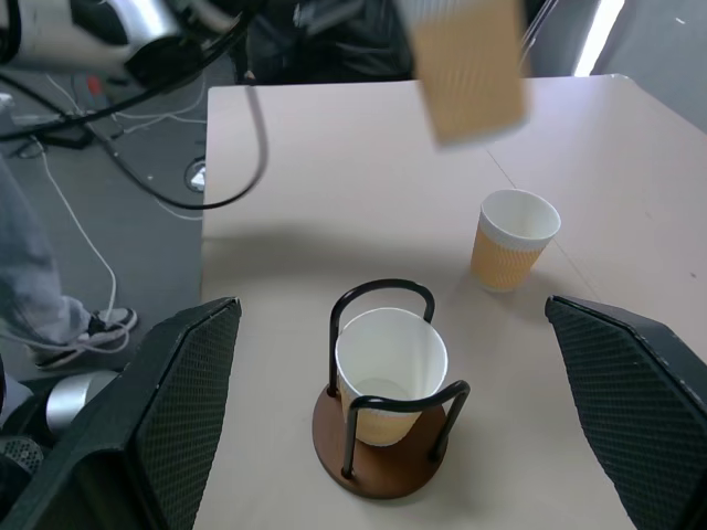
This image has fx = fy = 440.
Locate the table with one point.
(510, 239)
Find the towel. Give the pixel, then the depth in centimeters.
I don't see the towel anywhere in the frame.
